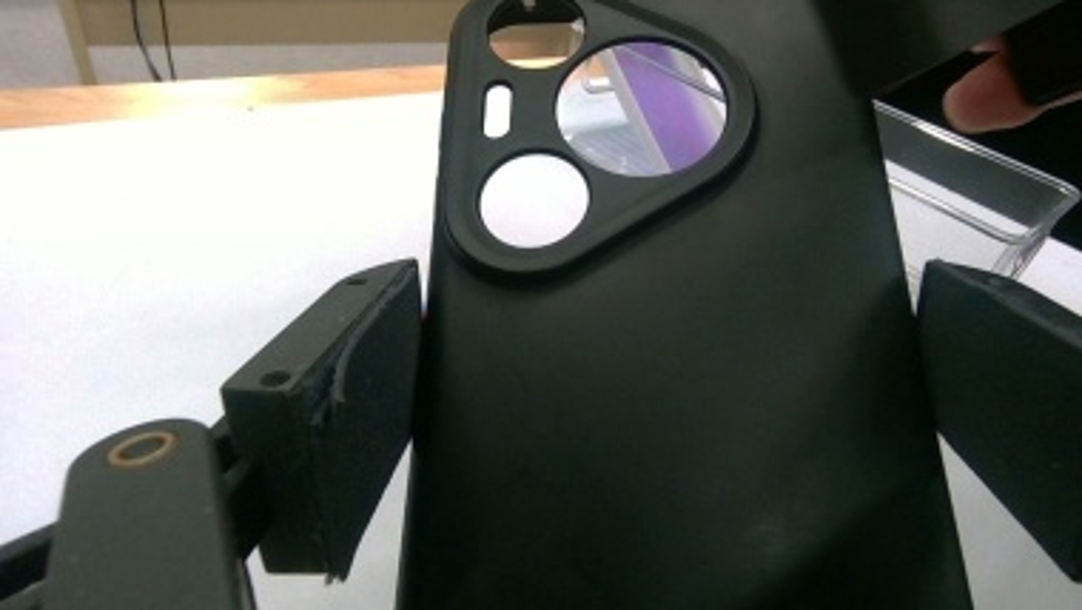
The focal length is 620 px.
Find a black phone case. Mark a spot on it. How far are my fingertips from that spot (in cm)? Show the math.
Where the fingertips would meet: at (658, 299), depth: about 11.2 cm
Black phone case: at (676, 471), depth: about 7.7 cm
Ahead = object depth - fingertip depth = 7.7 - 11.2 = -3.5 cm
Right of the fingertips: about -0.1 cm
Down from the fingertips: about 2.1 cm
Straight-line distance = sqrt(ahead^2 + right^2 + down^2) = sqrt((-3.5)^2 + (-0.1)^2 + 2.1^2) = 4.1 cm
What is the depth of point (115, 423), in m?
0.178
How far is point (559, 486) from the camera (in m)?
0.077
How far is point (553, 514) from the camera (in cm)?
7.6
